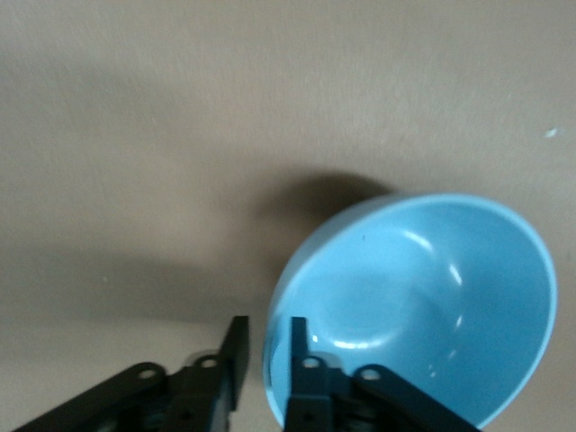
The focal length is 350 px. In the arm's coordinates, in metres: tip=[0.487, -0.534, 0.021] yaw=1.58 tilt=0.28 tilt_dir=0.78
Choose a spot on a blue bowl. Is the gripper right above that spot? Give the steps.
Blue bowl: pixel (428, 287)
Where the gripper would land: (268, 351)
Error right in the image ≈ 0.091 m
Error up in the image ≈ 0.015 m
Image right, in the arm's axes = (cos(yaw), sin(yaw)) = (cos(1.58), sin(1.58)) = (-0.009, 1.000)
Image up, in the arm's axes = (-sin(yaw), cos(yaw)) = (-1.000, -0.009)
Move = error right × image right + error up × image up = 0.091 × (-0.009, 1.000) + 0.015 × (-1.000, -0.009) = (-0.016, 0.091) m
Target = tip + move = (0.487, -0.534) + (-0.016, 0.091) = (0.471, -0.443) m
Distance to move = √((-0.016)² + 0.091²) = 0.092 m
Lined up (within 0.02 m)? 0.092 ≥ 0.02, so no
